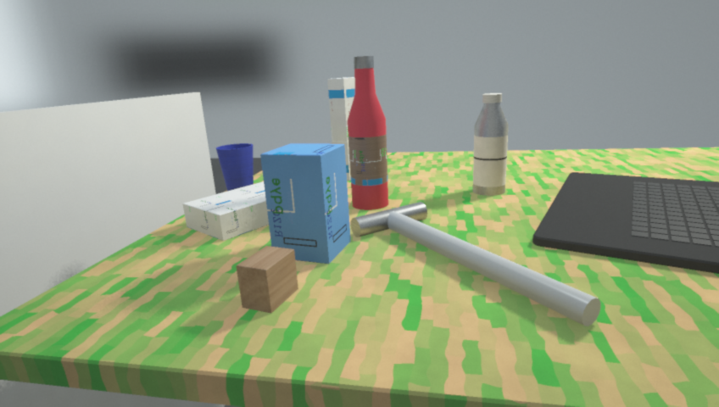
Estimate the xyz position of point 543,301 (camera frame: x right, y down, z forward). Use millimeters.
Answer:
(161, 86, 375)

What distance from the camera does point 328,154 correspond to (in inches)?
18.72

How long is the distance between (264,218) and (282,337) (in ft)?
0.955

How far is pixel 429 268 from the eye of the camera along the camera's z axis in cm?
47.0

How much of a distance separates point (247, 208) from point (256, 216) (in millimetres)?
21

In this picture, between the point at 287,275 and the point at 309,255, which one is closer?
the point at 287,275

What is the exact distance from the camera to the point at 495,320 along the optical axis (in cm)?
36.8

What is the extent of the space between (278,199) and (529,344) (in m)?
0.297

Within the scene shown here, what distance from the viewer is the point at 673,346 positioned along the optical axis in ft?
1.060

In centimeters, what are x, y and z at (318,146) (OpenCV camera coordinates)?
(-4.9, -6.8, 51.2)

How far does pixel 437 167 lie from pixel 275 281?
61.5 cm

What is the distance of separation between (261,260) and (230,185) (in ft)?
1.403

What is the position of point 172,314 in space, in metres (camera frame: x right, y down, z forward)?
(-0.177, 0.105, 0.406)

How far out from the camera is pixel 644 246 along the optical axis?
46.7 cm

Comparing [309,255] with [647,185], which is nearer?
[309,255]

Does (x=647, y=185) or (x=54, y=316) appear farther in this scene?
(x=647, y=185)

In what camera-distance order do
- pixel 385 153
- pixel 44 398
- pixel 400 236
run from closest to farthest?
pixel 400 236 → pixel 385 153 → pixel 44 398

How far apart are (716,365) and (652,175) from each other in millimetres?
583

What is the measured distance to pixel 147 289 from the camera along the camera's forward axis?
457mm

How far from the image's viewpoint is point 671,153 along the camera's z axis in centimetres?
94.8

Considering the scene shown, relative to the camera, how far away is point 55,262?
2.520 ft

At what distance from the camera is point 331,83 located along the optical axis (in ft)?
2.716

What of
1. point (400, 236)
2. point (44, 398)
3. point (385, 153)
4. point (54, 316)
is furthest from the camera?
point (44, 398)
